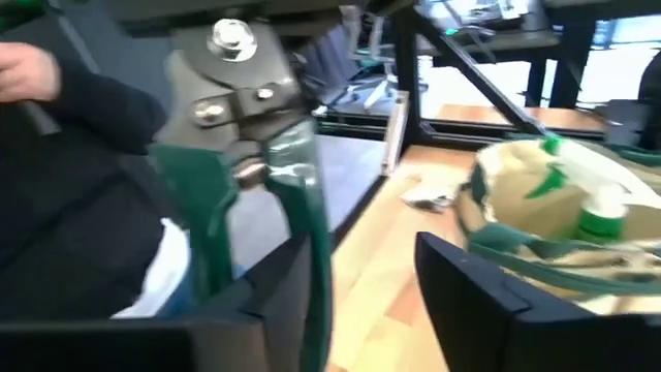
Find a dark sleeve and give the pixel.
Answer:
(111, 109)

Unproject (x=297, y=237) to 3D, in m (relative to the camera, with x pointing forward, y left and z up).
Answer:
(0.100, 0.012, -0.015)

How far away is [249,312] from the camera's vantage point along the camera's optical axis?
0.059 metres

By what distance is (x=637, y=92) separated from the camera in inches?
17.80

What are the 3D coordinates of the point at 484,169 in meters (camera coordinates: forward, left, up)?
(0.301, -0.133, 0.014)

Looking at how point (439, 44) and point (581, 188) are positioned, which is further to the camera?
point (439, 44)

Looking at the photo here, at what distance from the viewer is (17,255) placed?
1.372ft

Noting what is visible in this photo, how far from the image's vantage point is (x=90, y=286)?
1.549ft

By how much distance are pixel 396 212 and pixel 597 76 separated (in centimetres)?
70.0

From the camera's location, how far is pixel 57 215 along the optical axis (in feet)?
1.466

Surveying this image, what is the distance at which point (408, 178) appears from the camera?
22.06 inches

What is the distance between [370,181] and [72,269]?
1.493 ft

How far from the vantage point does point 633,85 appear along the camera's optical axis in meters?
0.453

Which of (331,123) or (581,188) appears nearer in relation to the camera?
(581,188)

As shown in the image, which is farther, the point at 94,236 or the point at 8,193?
the point at 94,236

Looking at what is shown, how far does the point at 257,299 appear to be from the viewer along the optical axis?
0.207ft

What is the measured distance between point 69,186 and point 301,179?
0.512 meters

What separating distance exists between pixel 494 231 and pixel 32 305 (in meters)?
0.559
